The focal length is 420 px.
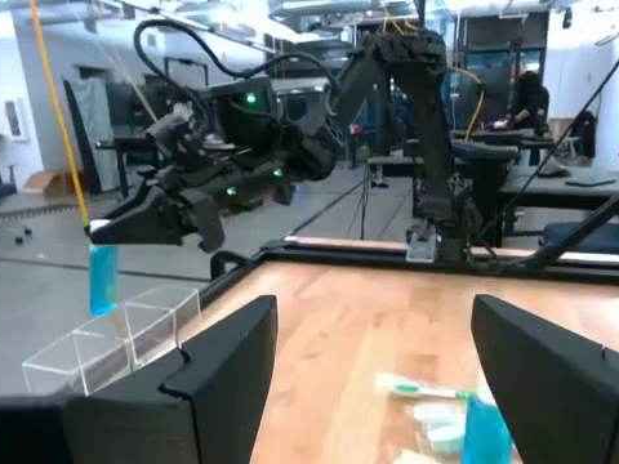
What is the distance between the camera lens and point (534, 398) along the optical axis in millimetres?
76

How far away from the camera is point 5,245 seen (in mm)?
3942

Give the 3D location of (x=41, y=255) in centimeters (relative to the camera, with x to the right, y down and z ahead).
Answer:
(-223.4, 20.1, 360.9)

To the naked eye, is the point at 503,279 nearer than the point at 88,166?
Yes

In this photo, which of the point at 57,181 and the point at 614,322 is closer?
the point at 614,322

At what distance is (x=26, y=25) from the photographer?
496.1 centimetres

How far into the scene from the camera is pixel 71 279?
10.264 feet

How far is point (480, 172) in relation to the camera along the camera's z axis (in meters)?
1.248

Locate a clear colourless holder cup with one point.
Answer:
(112,338)

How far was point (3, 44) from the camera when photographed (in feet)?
16.135

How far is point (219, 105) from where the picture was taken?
0.425 m

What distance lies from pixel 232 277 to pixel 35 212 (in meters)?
5.242

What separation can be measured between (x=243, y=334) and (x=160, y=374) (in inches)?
0.72

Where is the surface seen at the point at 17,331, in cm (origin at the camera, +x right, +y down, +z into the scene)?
(-160.9, 55.3, 238.1)

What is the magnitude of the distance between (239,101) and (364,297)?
362 millimetres

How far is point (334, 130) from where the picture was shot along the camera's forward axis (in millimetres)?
504

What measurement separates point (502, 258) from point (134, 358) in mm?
625
